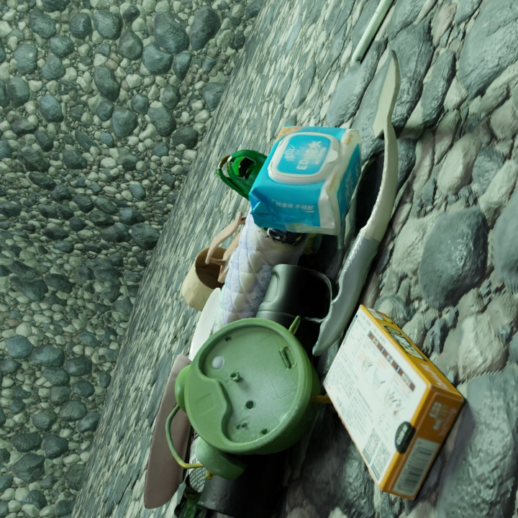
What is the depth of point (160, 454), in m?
0.815
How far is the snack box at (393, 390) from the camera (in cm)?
46.5
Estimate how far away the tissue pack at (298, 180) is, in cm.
67.8
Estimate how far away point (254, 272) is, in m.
0.744
